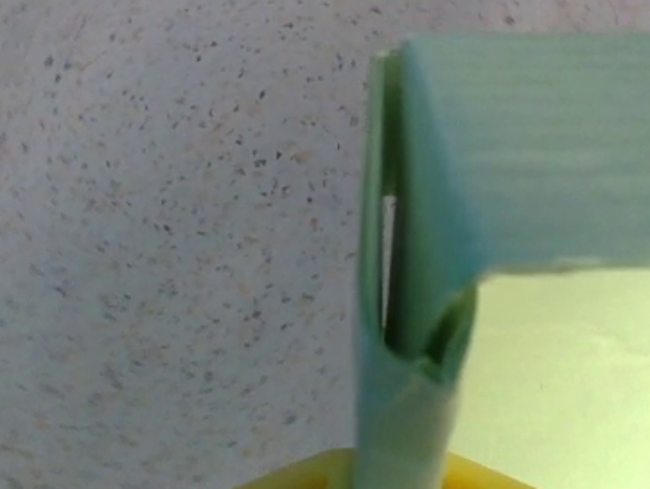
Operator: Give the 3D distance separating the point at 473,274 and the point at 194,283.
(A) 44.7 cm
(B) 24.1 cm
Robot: B
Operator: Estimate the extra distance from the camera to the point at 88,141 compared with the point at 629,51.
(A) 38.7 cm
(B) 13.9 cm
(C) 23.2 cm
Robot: C
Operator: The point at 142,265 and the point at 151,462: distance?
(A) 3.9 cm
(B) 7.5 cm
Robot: B
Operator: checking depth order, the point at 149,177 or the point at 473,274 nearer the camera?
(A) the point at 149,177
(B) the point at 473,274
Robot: B
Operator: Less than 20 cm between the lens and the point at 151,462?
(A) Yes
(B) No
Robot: B
